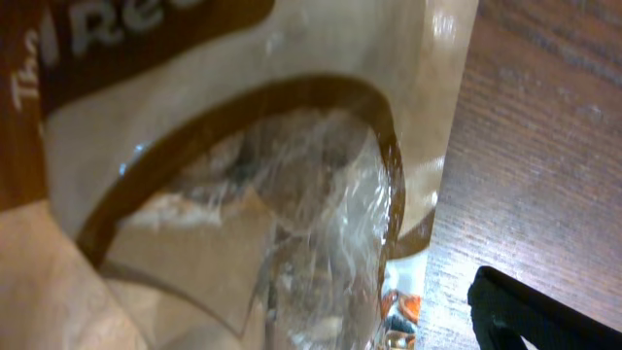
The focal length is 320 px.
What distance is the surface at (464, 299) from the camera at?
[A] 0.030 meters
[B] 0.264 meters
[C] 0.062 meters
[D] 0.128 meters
[D]
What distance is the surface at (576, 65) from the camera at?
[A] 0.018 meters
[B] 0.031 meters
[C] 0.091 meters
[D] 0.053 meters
[C]
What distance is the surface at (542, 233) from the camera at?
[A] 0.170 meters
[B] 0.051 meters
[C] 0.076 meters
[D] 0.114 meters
[D]
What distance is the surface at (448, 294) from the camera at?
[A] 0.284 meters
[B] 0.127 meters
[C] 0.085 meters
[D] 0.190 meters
[B]
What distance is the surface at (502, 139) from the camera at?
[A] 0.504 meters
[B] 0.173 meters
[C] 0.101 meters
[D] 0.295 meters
[C]
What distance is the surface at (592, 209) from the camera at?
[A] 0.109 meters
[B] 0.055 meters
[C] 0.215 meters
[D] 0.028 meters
[A]
